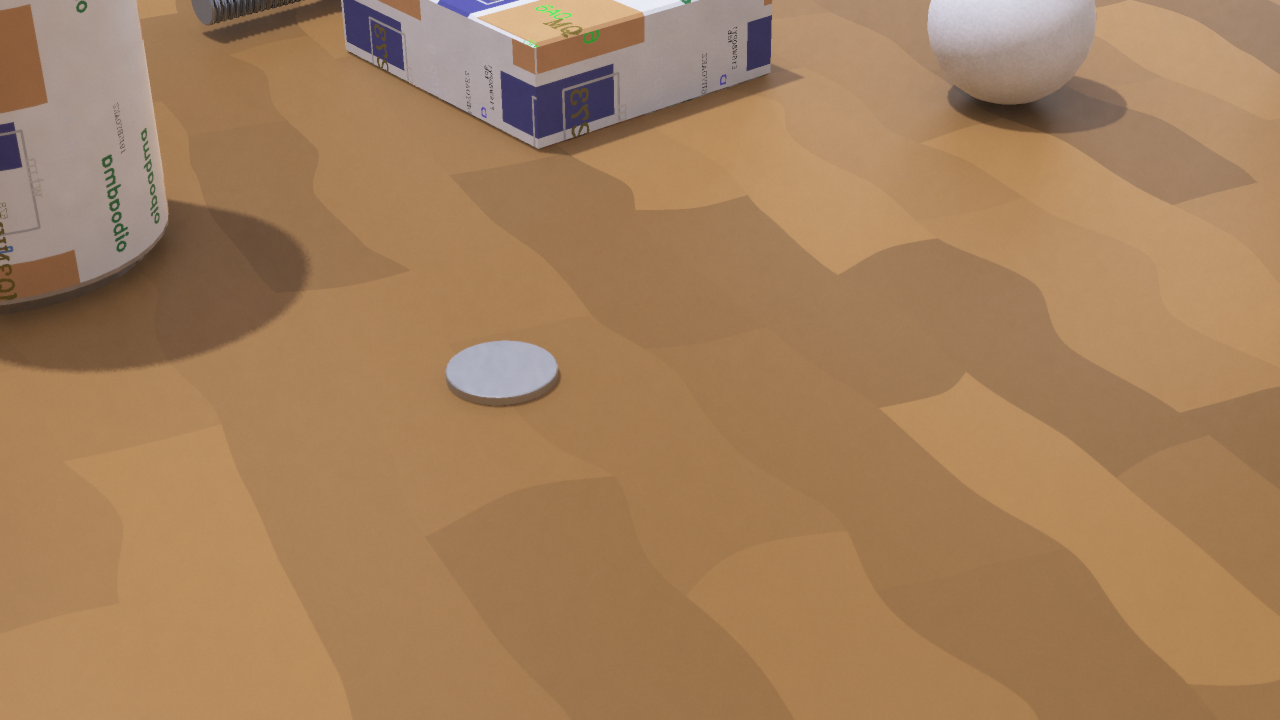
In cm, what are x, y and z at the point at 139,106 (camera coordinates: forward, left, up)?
(37.5, 10.0, 5.1)

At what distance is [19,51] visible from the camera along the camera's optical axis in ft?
1.132

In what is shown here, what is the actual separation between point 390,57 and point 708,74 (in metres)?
0.082

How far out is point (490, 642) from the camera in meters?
0.281

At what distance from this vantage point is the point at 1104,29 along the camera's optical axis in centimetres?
50.3

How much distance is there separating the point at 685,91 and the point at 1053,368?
0.145 metres

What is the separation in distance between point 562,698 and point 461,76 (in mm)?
219

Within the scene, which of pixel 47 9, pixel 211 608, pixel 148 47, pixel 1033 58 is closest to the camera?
pixel 211 608

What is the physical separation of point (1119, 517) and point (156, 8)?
0.329 m

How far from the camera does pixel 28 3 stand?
342 millimetres

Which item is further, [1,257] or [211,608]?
[1,257]

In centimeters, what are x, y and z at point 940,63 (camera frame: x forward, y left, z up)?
(45.2, -7.2, 7.1)

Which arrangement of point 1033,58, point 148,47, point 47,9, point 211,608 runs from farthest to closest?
point 148,47, point 1033,58, point 47,9, point 211,608

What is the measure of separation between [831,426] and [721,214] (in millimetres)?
88

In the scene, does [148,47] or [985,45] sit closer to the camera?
[985,45]

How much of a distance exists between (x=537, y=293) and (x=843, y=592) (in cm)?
11.2

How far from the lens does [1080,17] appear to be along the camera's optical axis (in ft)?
1.434

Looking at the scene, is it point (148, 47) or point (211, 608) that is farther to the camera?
point (148, 47)

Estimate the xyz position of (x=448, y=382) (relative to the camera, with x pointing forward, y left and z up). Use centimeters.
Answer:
(34.4, 3.5, -0.4)

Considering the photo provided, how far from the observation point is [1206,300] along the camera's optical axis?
37.1 centimetres

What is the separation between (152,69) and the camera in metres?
0.485

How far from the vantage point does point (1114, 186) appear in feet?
1.370

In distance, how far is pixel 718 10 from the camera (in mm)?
456
